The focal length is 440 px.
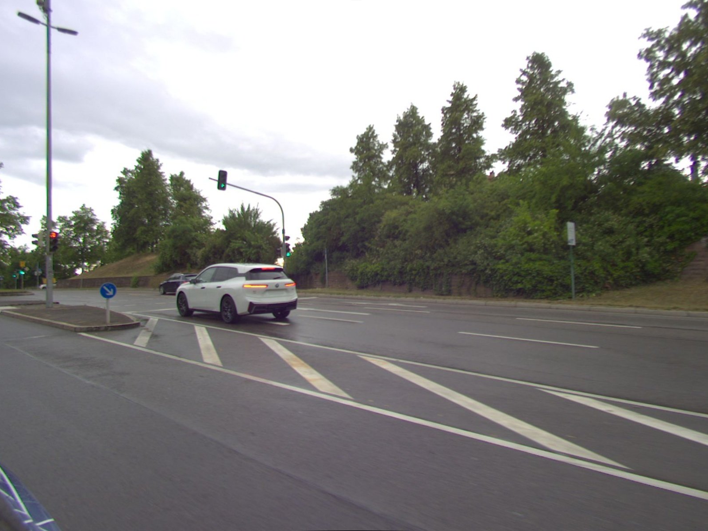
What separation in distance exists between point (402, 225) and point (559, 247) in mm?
9030

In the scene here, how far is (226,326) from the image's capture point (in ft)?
39.5

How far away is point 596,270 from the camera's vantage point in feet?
54.5

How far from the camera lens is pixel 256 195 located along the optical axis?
26.0 metres

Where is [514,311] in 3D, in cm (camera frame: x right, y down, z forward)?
(535, 149, 1459)

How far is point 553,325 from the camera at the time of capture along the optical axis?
1100cm

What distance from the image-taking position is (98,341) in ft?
32.2

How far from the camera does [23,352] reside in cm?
869

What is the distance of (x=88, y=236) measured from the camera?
245ft

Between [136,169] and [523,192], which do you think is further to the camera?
[136,169]

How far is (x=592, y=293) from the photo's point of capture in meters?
16.4

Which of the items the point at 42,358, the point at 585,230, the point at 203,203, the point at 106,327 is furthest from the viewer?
the point at 203,203

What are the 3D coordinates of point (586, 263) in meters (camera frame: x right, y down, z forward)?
(8.90, -0.05, 16.79)

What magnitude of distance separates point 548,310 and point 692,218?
6.60m

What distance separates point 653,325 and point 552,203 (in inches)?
341

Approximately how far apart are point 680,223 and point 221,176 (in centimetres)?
2107

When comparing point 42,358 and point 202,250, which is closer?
point 42,358

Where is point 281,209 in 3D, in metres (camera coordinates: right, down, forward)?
(-4.49, -3.38, 27.29)

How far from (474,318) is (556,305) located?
13.5ft

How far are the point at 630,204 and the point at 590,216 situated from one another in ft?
5.17

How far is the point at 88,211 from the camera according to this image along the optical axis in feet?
247

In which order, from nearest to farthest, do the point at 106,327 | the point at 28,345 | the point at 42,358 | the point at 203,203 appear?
the point at 42,358, the point at 28,345, the point at 106,327, the point at 203,203
